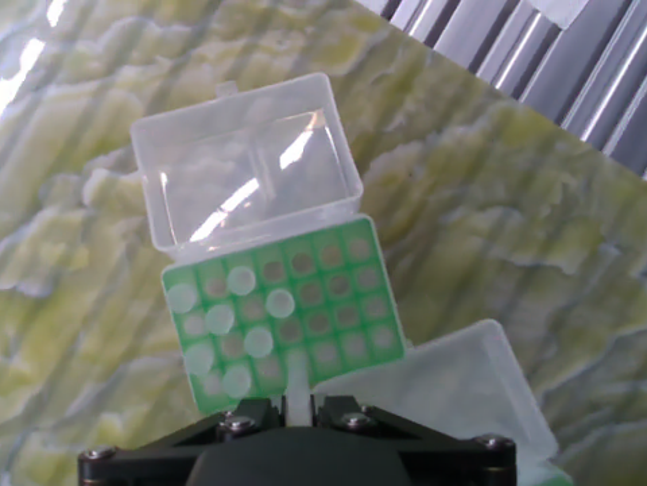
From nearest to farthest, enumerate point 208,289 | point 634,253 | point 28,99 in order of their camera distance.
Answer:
point 208,289 → point 28,99 → point 634,253

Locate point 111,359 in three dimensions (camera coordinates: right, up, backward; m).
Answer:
(-0.164, -0.090, -0.467)

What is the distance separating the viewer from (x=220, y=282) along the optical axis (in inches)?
13.07

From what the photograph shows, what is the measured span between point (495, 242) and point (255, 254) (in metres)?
0.226

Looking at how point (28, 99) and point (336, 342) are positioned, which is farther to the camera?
point (28, 99)

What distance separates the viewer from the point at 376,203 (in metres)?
0.475

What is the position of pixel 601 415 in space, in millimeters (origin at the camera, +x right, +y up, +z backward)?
(220, -136, -490)

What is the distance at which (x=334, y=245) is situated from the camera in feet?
1.111

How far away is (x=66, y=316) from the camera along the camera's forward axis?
18.29 inches

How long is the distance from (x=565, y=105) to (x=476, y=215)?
0.363ft

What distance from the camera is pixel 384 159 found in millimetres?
474

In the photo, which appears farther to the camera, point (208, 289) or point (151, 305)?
point (151, 305)

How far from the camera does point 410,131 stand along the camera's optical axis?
18.66 inches

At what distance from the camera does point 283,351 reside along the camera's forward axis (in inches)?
13.31

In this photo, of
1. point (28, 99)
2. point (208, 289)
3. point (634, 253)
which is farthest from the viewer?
point (634, 253)

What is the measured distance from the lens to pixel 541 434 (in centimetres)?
37.9

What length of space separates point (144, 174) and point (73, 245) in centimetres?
7.7

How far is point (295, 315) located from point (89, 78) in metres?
0.261

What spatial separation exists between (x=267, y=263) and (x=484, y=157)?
226 mm

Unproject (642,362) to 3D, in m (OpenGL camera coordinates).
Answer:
(0.252, -0.094, -0.491)

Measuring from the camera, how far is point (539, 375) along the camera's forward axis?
48.6cm

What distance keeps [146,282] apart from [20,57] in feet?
0.636

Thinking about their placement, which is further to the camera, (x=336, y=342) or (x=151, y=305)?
(x=151, y=305)
